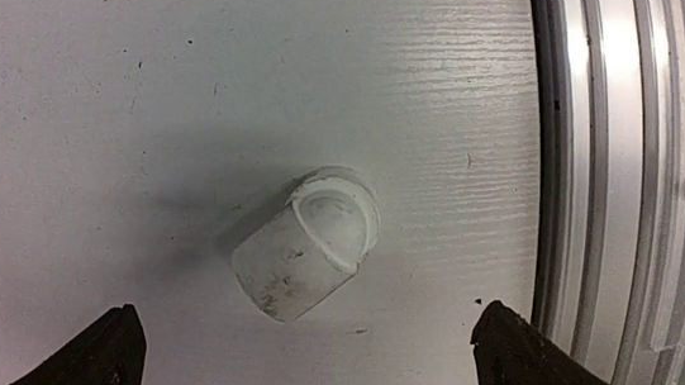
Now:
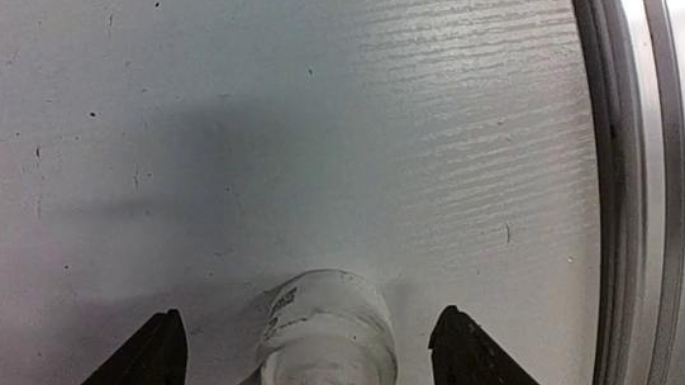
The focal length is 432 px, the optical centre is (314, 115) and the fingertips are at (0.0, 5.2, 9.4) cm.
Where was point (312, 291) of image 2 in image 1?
[328, 171]
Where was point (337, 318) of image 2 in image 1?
[344, 180]
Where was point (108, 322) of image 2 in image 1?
[169, 197]
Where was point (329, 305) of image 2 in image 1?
[340, 175]
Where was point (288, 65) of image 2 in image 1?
[333, 24]
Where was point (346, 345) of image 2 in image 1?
[348, 196]
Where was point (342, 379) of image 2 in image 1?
[344, 207]
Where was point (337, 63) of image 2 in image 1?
[365, 28]
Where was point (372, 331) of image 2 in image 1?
[366, 194]
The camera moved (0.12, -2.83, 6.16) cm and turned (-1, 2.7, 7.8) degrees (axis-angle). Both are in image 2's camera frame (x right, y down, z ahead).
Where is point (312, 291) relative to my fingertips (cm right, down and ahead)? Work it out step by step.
In image 1: (328, 171)
Lens distortion: small
With the camera's turn undone = (328, 171) rotated by (1, -2.7, -7.8) degrees = (315, 162)
Shift in y = 162 − 291 = -129 px
Pixels from centre = 162 − 115 = 47 px
Depth = (focal length × move down − pixels from centre × move ahead) / shift = (432 × (-2.83) − 47 × 6.16) / (-129) = (-1222.56 − 289.52) / (-129) = -1512.08 / (-129) = 11.7 cm
Right of the camera ≈ -0.1 cm
Down from the camera ≈ 5.1 cm
From the fingertips = (right, down, depth) − fingertips = (-0.1, 5.1, 11.7) − (0.0, 5.2, 9.4) = (-0.1, -0.1, 2.3) cm
If I closed now, would that point be between the fingertips? no
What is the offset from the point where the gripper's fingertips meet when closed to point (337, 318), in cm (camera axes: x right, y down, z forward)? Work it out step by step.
In image 1: (344, 180)
Lens distortion: too large to triangulate
Depth by eye ≈ 9.8 cm
Right of the camera ≈ 0.6 cm
Down from the camera ≈ 5.0 cm
From the fingertips = (right, down, depth) − fingertips = (0.6, 5.0, 9.8) − (0.0, 5.2, 9.4) = (0.6, -0.2, 0.4) cm
If I closed now, would that point be between the fingertips? yes
